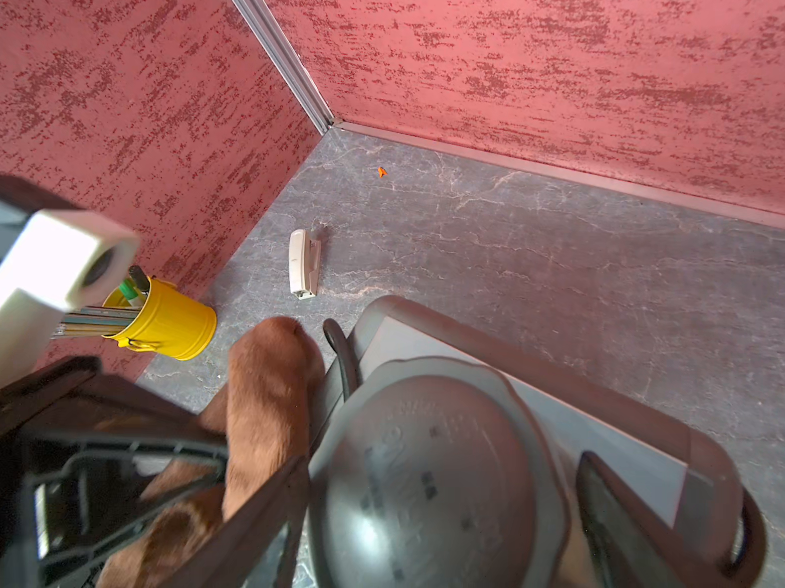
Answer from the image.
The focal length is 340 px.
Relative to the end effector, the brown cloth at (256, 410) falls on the left.
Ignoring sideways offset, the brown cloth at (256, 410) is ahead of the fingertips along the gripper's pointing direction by 5 centimeters.
